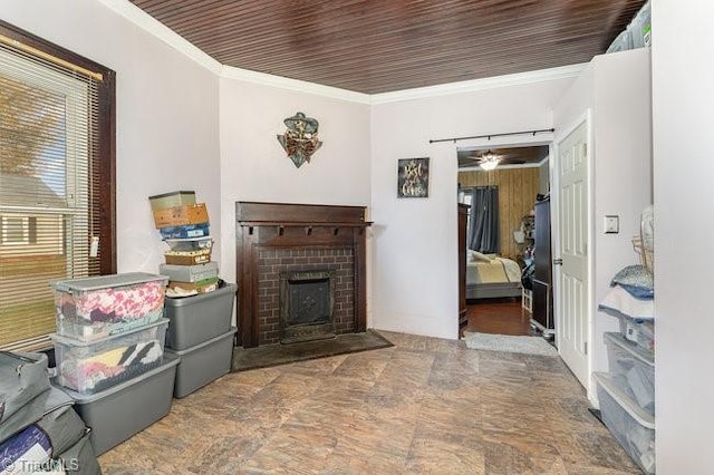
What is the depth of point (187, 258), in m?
2.52
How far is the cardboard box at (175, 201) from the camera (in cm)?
251.0
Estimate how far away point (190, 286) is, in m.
2.49
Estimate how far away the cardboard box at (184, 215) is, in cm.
251.4
